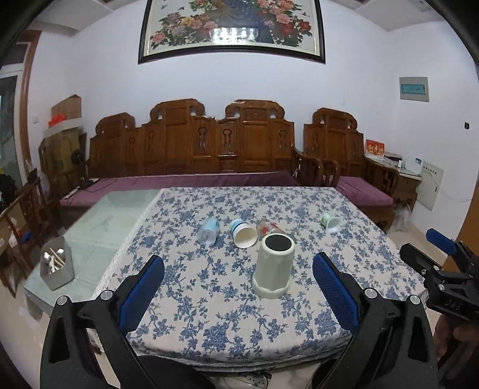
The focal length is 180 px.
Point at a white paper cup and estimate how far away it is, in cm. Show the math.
Position in the image: (245, 235)
Edges: (232, 236), (255, 229)
Apparent span = sqrt((255 - 232)^2 + (236 - 229)^2) = 24 px
True span ≈ 7.1 cm
Distance from the camera = focal length * true span / apparent span = 180 * 7.1 / 24 = 53.2 cm
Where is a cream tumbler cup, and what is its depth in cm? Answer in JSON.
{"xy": [271, 277], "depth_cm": 35.4}
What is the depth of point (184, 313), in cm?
33.6
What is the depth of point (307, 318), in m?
0.322
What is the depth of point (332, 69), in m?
1.296
